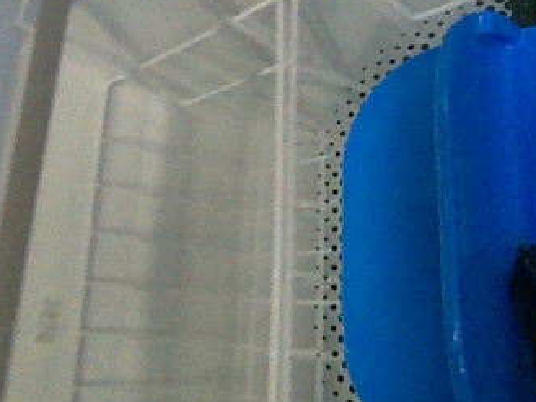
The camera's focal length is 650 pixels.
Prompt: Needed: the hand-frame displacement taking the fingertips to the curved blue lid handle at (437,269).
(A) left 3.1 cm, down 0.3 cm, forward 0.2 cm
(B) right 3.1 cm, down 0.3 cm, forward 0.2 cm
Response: B

